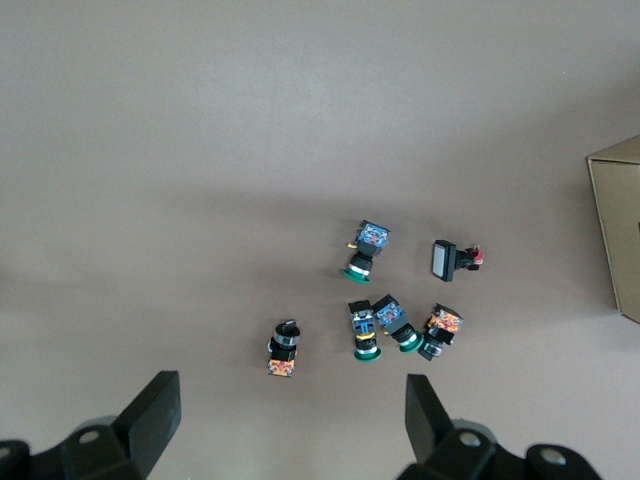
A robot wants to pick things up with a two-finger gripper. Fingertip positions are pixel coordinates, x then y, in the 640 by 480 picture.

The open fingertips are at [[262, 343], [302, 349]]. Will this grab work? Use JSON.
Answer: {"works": true}

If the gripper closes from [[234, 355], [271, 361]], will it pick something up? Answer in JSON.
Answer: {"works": false, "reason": "finger_hits_object"}

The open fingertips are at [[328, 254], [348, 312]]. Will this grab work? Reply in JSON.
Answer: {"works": false, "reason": "misses"}

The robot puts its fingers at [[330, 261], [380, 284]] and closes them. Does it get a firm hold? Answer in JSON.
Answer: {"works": true}

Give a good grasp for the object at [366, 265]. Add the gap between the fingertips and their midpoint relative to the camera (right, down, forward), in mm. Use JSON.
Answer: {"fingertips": [[341, 240], [382, 257]], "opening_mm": 61, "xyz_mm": [53, 10, 521]}

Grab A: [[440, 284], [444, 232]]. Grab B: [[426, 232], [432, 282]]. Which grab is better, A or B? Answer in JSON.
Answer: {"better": "A", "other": "slips"}

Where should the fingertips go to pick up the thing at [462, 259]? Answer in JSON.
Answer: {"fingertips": [[448, 288], [454, 227]]}

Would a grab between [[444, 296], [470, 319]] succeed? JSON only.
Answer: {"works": false, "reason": "slips"}

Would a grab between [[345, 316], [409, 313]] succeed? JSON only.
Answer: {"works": true}

